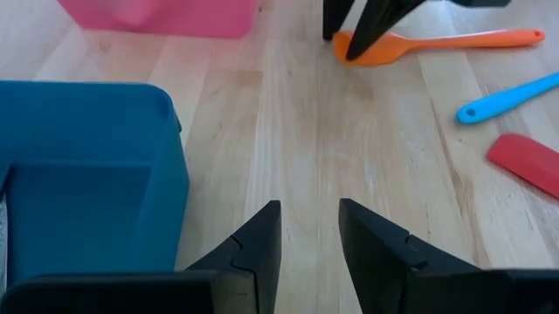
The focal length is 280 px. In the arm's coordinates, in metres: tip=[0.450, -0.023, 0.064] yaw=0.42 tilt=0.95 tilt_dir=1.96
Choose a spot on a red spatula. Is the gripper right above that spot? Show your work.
Red spatula: at (517, 153)
Where the gripper would land: (293, 257)
Offset right in the picture ≈ 0.164 m
Offset up in the picture ≈ 0.073 m
Picture right, in the arm's axes = (cos(yaw), sin(yaw)) = (cos(0.42), sin(0.42)) = (0.913, 0.408)
Picture up, in the arm's axes = (-sin(yaw), cos(yaw)) = (-0.408, 0.913)
Move = offset right × picture right + offset up × picture up = 0.164 × (0.913, 0.408) + 0.073 × (-0.408, 0.913) = (0.120, 0.134) m
Goal = tip + move = (0.450, -0.023) + (0.120, 0.134) = (0.570, 0.111) m
Length of the move = √(0.120² + 0.134²) = 0.180 m
Lined up (within 0.02 m)? 0.180 ≥ 0.02, so no
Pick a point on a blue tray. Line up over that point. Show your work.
Blue tray: at (96, 187)
Where the gripper would land: (293, 257)
Offset right in the picture ≈ -0.129 m
Offset up in the picture ≈ 0.041 m
Picture right, in the arm's axes = (cos(yaw), sin(yaw)) = (cos(0.42), sin(0.42)) = (0.913, 0.408)
Picture up, in the arm's axes = (-sin(yaw), cos(yaw)) = (-0.408, 0.913)
Move = offset right × picture right + offset up × picture up = -0.129 × (0.913, 0.408) + 0.041 × (-0.408, 0.913) = (-0.135, -0.015) m
Goal = tip + move = (0.450, -0.023) + (-0.135, -0.015) = (0.315, -0.038) m
Length of the move = √((-0.135)² + (-0.015)²) = 0.136 m
Already lined up (within 0.02 m)? 0.136 ≥ 0.02, so no
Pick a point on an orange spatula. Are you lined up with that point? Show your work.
Orange spatula: at (390, 47)
Where the gripper would land: (293, 257)
Offset right in the picture ≈ 0.091 m
Offset up in the picture ≈ 0.184 m
Picture right, in the arm's axes = (cos(yaw), sin(yaw)) = (cos(0.42), sin(0.42)) = (0.913, 0.408)
Picture up, in the arm's axes = (-sin(yaw), cos(yaw)) = (-0.408, 0.913)
Move = offset right × picture right + offset up × picture up = 0.091 × (0.913, 0.408) + 0.184 × (-0.408, 0.913) = (0.008, 0.205) m
Goal = tip + move = (0.450, -0.023) + (0.008, 0.205) = (0.458, 0.182) m
Length of the move = √(0.008² + 0.205²) = 0.205 m
Lined up (within 0.02 m)? 0.205 ≥ 0.02, so no
